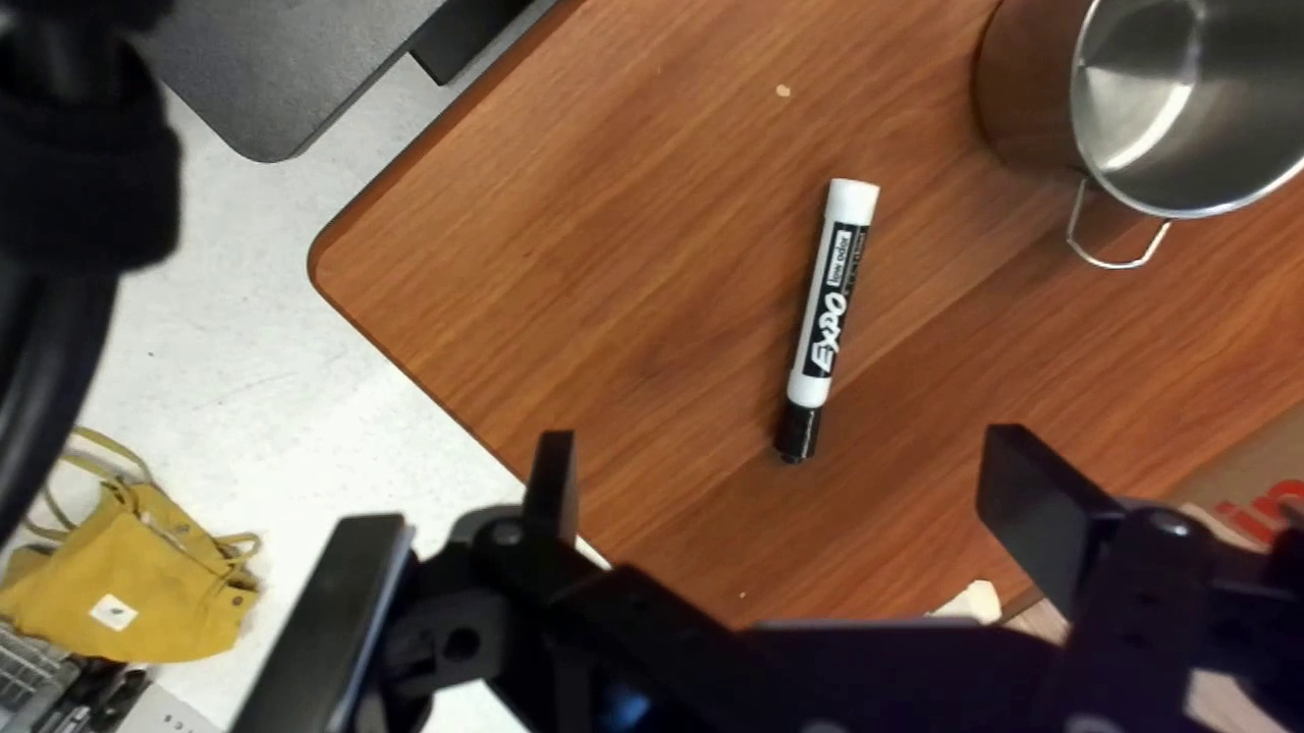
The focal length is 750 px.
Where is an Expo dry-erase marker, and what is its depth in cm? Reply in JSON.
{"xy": [830, 279], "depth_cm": 30.4}
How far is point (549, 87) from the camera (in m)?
0.283
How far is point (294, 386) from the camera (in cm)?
107.2
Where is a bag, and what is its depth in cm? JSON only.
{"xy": [154, 570], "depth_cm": 110.4}
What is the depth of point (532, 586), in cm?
9.9
